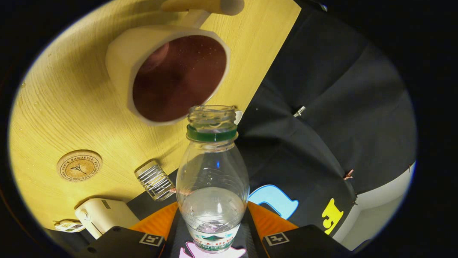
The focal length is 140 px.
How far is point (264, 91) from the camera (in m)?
0.89
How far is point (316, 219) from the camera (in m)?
0.59
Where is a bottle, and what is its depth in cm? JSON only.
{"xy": [211, 175], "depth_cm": 9.2}
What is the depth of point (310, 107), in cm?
74.0
